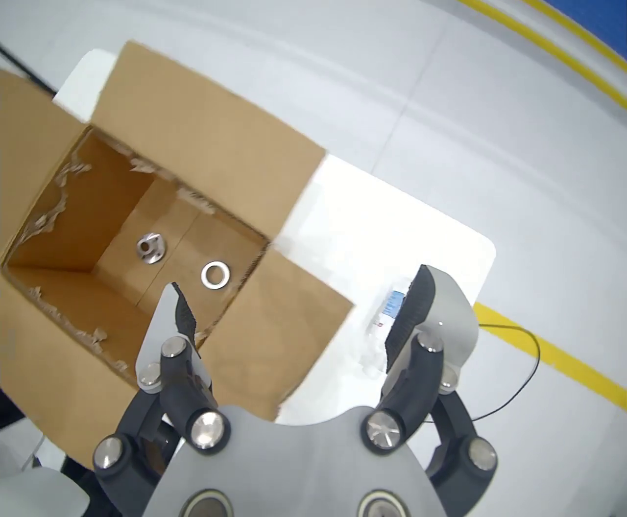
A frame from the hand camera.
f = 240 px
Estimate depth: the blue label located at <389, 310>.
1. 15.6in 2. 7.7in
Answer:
1.
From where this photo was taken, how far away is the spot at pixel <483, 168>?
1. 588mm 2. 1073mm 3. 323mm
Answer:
2.
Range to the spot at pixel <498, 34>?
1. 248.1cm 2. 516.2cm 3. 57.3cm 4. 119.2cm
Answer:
4.
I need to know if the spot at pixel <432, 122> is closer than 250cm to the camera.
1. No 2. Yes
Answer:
2.
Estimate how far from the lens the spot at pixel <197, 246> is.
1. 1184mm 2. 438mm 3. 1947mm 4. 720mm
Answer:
2.
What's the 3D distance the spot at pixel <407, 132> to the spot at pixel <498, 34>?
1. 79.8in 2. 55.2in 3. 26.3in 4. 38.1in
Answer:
4.
